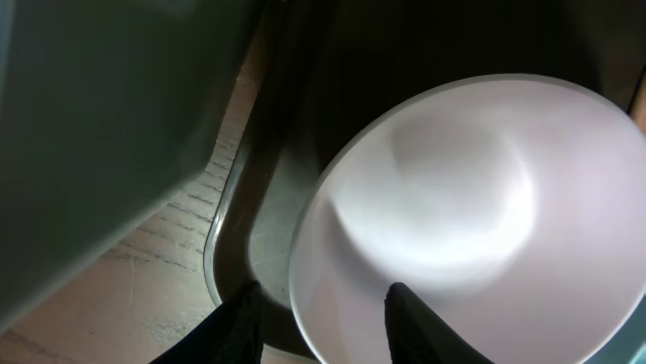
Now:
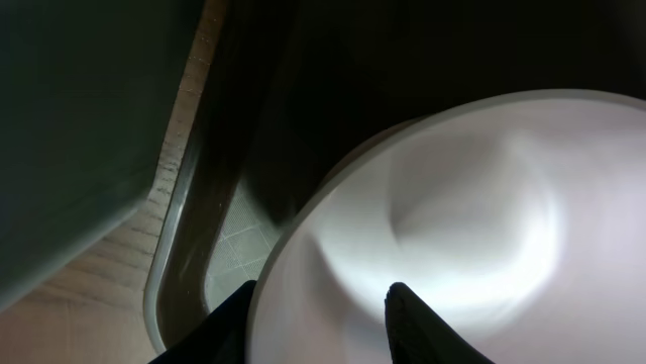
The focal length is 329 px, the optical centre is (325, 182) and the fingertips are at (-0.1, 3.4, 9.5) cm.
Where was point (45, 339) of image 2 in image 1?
[114, 291]
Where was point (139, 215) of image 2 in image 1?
[198, 185]
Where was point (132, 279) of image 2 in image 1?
[189, 240]
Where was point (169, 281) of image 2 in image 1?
[222, 242]
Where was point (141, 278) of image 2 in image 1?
[196, 239]
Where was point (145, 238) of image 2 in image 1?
[201, 204]
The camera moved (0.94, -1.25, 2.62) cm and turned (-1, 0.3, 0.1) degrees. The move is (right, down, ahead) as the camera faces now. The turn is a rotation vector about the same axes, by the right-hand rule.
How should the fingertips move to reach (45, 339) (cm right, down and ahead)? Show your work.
In image 1: (114, 291)
Lens distortion: small
Without the rotation = (114, 291) rotated by (1, -0.3, -0.1) degrees = (113, 285)
Parallax in x = 113 - 45 = 68 px
Pixels from centre = 113 - 325 = -212 px
Depth = (focal length * move right - pixels from centre * move ahead) / parallax = (329 * 0.94 - (-212) * 2.62) / 68 = (309.26 - (-555.44)) / 68 = 864.7 / 68 = 12.7 cm
Right of the camera = (x - centre x) * depth / focal length = (45 - 325) * 12.7 / 329 = -10.8 cm
Down from the camera = (y - centre y) * depth / focal length = (339 - 182) * 12.7 / 329 = 6.1 cm
Offset = (right, down, depth) - fingertips = (-10.8, 6.1, 12.7) - (-0.1, 3.4, 9.5) = (-10.7, 2.7, 3.2) cm
If I closed now, would that point be between the fingertips? no
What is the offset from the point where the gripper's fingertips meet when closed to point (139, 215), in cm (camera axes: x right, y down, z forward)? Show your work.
In image 1: (198, 185)
Lens distortion: small
Without the rotation = (198, 185) rotated by (1, -0.3, -0.1) degrees = (196, 179)
Parallax in x = 196 - 139 = 57 px
Pixels from centre = 196 - 325 = -129 px
Depth = (focal length * move right - pixels from centre * move ahead) / parallax = (329 * 0.94 - (-129) * 2.62) / 57 = (309.26 - (-337.98)) / 57 = 647.24 / 57 = 11.4 cm
Right of the camera = (x - centre x) * depth / focal length = (139 - 325) * 11.4 / 329 = -6.4 cm
Down from the camera = (y - centre y) * depth / focal length = (215 - 182) * 11.4 / 329 = 1.1 cm
Offset = (right, down, depth) - fingertips = (-6.4, 1.1, 11.4) - (-0.1, 3.4, 9.5) = (-6.3, -2.3, 1.9) cm
If I closed now, would that point be between the fingertips? no
